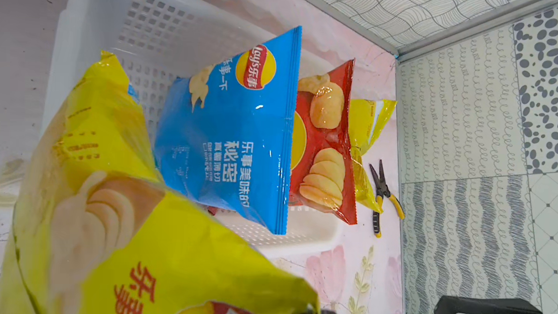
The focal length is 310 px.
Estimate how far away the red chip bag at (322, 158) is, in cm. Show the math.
Real size ≈ 14.1 cm
Edge pixels: (321, 75), (323, 211)
Size in the image = √((323 − 321)² + (211 − 75)²) = 136 px
Distance = focal length × real size / size in the image = 310 × 14.1 / 136 = 32.1 cm
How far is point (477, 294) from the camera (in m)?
0.677
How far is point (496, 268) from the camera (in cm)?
65.6
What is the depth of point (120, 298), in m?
0.114
